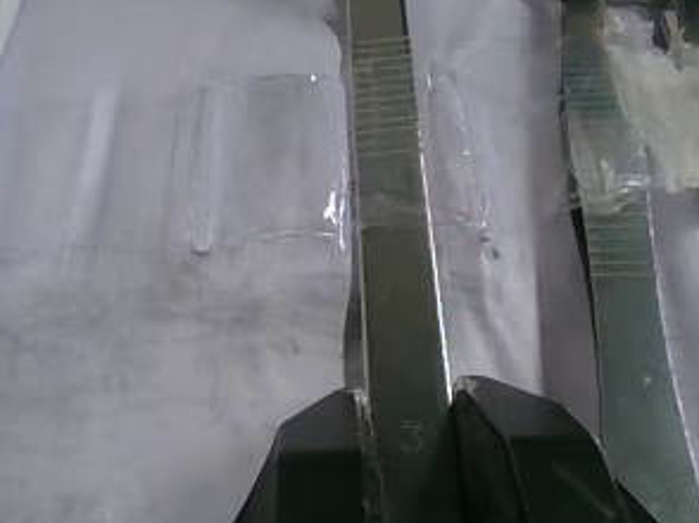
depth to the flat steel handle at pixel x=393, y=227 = 4.8 inches
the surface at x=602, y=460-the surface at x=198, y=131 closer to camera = the surface at x=602, y=460
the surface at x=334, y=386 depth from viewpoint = 4.3 inches
